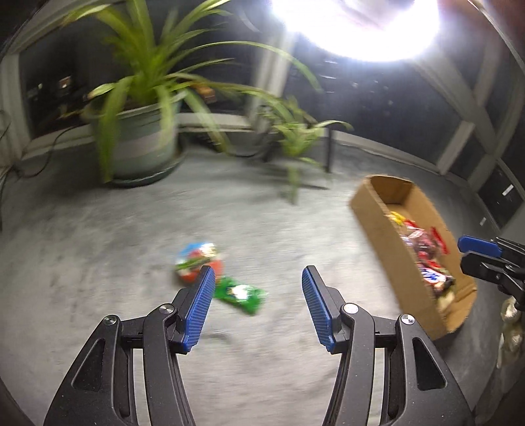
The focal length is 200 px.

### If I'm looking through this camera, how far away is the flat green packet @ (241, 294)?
185 millimetres.

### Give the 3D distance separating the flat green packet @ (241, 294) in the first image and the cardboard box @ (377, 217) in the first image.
205 millimetres.

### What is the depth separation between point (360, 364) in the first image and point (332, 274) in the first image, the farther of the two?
180 millimetres.

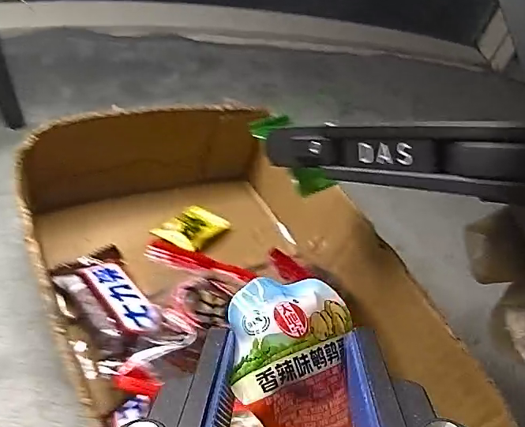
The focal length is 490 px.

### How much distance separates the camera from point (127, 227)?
288 millimetres.

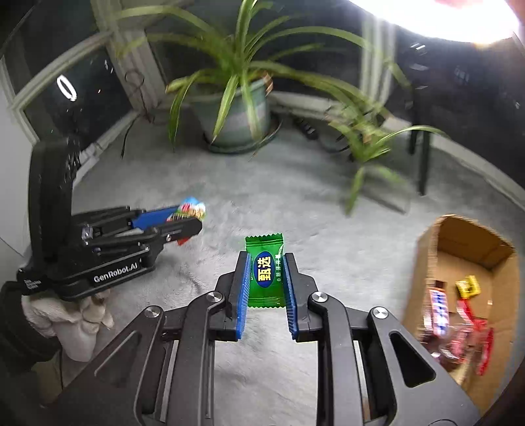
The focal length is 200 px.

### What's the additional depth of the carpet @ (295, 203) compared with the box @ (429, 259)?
131 millimetres.

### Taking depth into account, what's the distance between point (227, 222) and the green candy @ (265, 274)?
153 millimetres.

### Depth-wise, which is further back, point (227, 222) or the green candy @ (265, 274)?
Point (227, 222).

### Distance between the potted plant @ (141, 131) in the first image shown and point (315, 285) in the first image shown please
241 millimetres.

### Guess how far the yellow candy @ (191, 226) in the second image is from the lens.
291 millimetres.

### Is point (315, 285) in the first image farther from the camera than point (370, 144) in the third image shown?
No.

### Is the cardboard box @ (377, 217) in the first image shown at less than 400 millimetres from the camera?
Yes.

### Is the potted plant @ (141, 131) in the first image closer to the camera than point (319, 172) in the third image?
Yes.

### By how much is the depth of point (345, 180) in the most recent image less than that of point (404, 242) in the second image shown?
102 millimetres.

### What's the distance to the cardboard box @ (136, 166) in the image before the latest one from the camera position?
297 millimetres.

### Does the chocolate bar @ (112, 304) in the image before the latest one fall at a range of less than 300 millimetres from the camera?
Yes.

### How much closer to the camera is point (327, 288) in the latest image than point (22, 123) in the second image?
130 millimetres.

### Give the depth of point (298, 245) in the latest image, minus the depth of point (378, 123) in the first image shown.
-255 millimetres.

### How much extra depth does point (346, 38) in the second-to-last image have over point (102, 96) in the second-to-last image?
239 millimetres.

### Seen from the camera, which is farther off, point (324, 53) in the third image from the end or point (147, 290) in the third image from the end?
Point (324, 53) in the third image from the end.

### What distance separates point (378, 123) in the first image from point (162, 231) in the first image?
618 millimetres.

